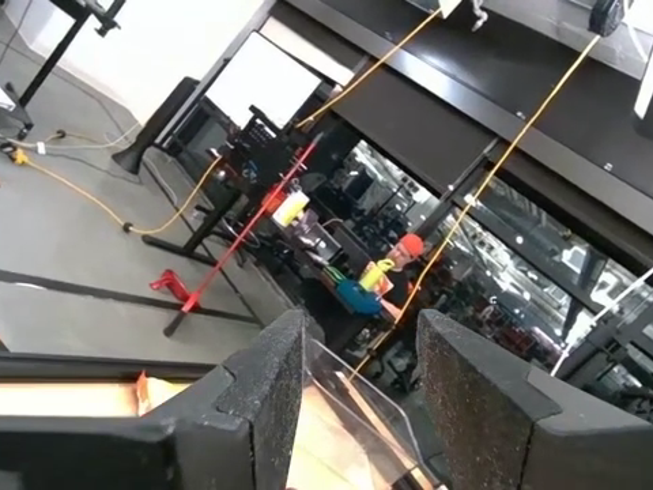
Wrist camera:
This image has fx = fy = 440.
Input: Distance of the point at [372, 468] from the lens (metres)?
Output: That's 0.662 m.
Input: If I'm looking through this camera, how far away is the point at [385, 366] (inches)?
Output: Depth: 139.7 in.
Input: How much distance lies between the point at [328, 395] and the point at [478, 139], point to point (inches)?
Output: About 114.3 in apart.
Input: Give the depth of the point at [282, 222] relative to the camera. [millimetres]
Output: 2356 mm from the camera.
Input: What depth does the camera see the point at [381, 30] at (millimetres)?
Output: It's about 3560 mm away.
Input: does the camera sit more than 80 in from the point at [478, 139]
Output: yes
